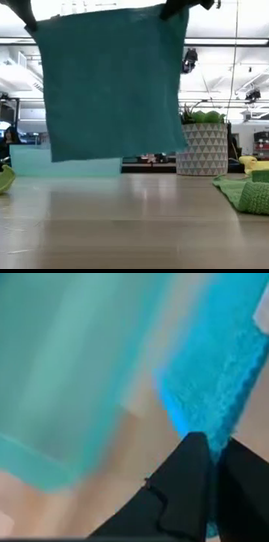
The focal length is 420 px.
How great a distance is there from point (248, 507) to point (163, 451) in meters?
0.303

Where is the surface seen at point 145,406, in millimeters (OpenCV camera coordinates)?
(11, -1, 380)

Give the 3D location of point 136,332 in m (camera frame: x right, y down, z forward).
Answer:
(0.003, -0.069, 0.385)

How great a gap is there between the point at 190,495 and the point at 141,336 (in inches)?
12.67

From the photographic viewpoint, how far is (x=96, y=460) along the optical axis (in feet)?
1.280

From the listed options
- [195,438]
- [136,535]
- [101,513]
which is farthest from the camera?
[101,513]

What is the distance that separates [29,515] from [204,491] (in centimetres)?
35.7

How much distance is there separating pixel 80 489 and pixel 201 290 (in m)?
0.210

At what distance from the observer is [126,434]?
0.383m

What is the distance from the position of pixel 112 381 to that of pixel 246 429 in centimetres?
12.6

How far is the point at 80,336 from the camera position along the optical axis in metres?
0.400

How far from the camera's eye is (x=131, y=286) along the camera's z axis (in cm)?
38.7

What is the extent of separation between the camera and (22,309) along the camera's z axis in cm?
41.7

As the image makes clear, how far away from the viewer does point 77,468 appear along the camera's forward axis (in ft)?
1.294

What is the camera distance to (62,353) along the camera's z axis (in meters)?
0.404

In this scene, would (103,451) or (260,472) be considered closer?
(260,472)

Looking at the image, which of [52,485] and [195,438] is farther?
[52,485]

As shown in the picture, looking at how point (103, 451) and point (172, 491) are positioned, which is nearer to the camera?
point (172, 491)

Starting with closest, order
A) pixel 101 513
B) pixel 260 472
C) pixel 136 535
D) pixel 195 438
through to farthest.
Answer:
pixel 136 535 → pixel 260 472 → pixel 195 438 → pixel 101 513

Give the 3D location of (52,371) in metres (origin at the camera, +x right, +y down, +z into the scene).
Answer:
(-0.076, -0.034, 0.406)

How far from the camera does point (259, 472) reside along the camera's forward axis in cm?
8.0

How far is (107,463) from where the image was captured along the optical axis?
0.387 m
